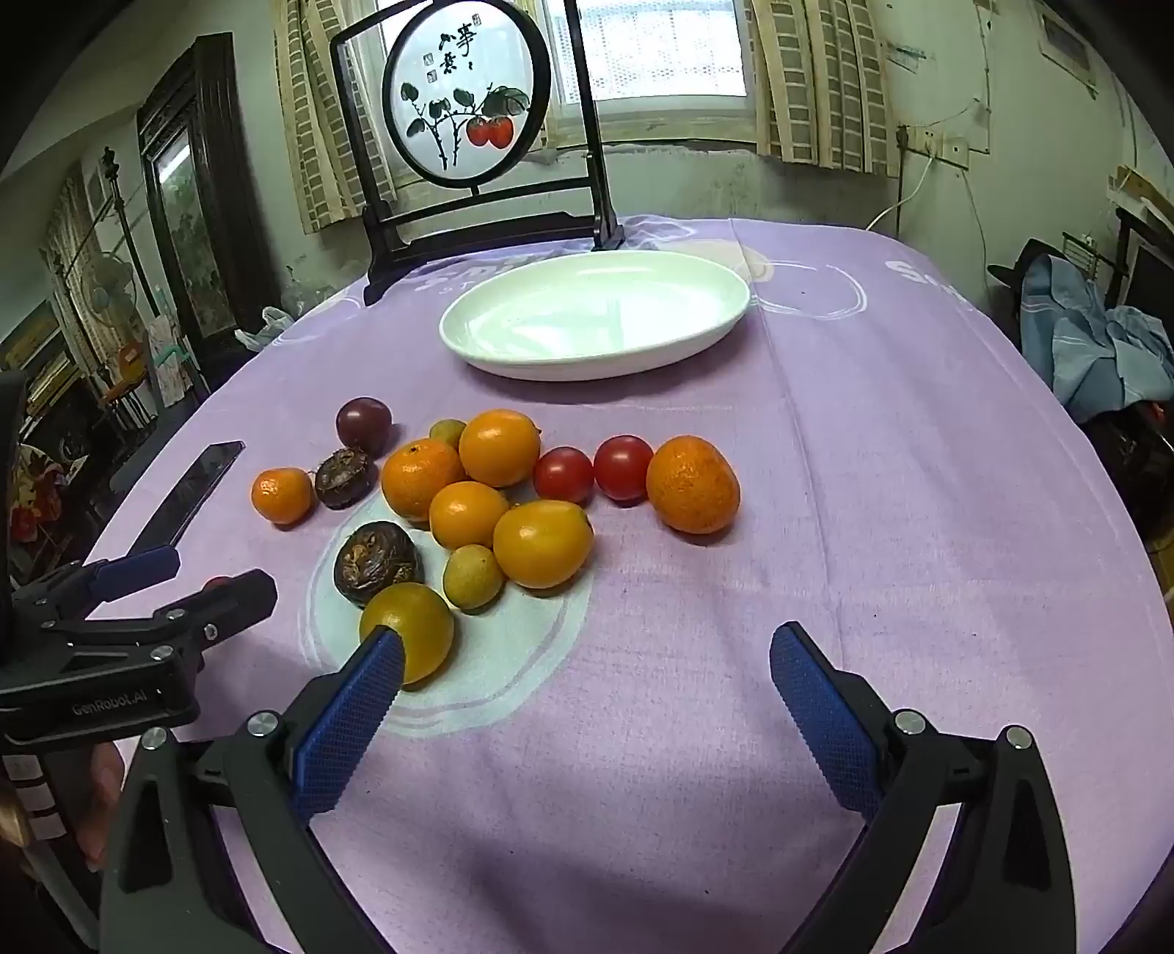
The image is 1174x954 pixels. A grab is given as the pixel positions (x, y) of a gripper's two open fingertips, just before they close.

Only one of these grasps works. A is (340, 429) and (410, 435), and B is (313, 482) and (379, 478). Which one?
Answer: A

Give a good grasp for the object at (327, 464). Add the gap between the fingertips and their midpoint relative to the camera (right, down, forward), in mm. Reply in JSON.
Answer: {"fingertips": [[335, 434], [399, 461]], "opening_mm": 85, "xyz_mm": [-150, -36, 272]}

